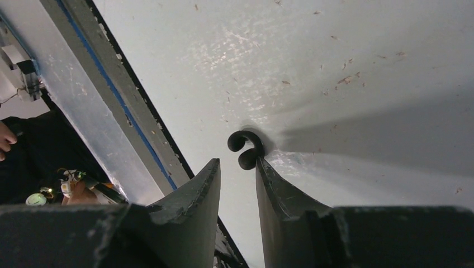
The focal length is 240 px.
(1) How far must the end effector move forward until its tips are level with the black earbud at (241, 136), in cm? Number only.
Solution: 1.9
